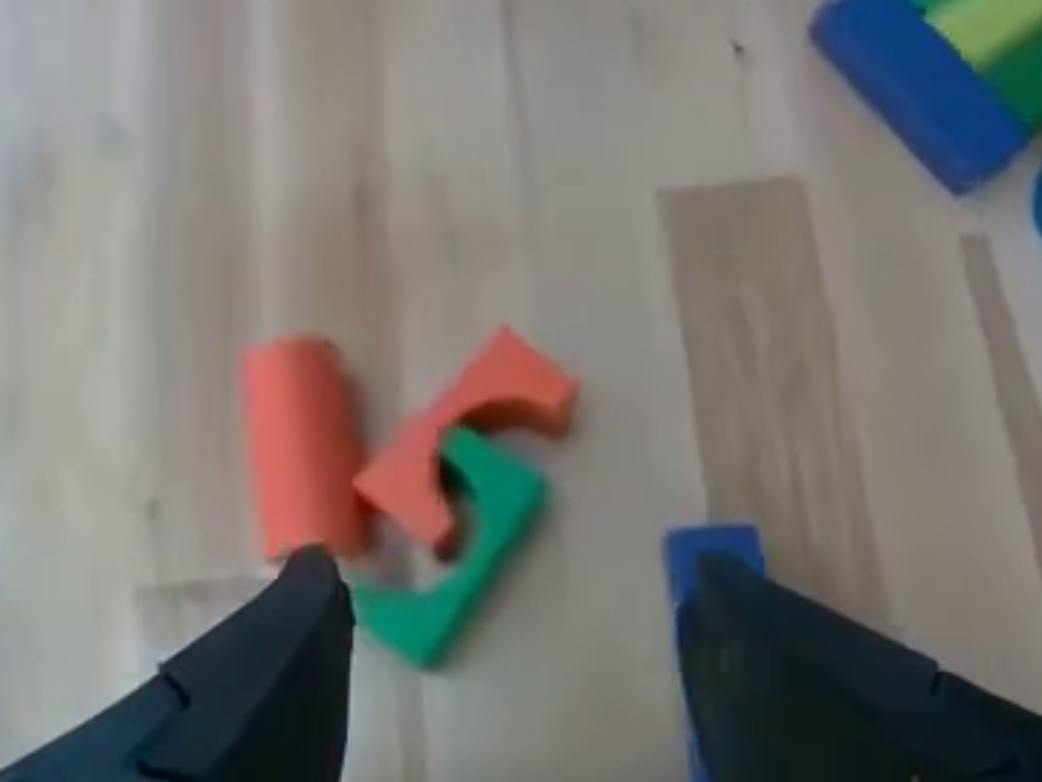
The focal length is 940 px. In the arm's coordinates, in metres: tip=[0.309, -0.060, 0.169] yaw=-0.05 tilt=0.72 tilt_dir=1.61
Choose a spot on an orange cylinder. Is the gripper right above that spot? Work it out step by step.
Orange cylinder: pixel (296, 395)
Spot straight below the gripper: (509, 716)
Error right in the picture ≈ -0.057 m
Error up in the picture ≈ 0.083 m
Picture right, in the arm's axes = (cos(yaw), sin(yaw)) = (cos(-0.05), sin(-0.05)) = (0.999, -0.050)
Picture up, in the arm's axes = (-sin(yaw), cos(yaw)) = (0.050, 0.999)
Move = error right × picture right + error up × picture up = -0.057 × (0.999, -0.050) + 0.083 × (0.050, 0.999) = (-0.053, 0.086) m
New position = tip + move = (0.309, -0.060) + (-0.053, 0.086) = (0.256, 0.026) m
Distance to move = √((-0.053)² + 0.086²) = 0.101 m
Lined up (within 0.02 m)? 0.101 ≥ 0.02, so no
